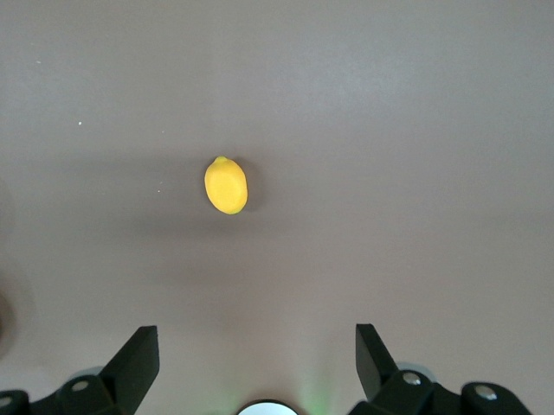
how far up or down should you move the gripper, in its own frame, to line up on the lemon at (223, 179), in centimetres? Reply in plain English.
It's 6.4cm up in the gripper's frame.
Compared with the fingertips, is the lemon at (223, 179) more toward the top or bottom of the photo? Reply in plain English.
The lemon at (223, 179) is closer to the top edge than the fingertips.
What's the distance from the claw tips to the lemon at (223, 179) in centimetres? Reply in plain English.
35.4cm in a straight line.
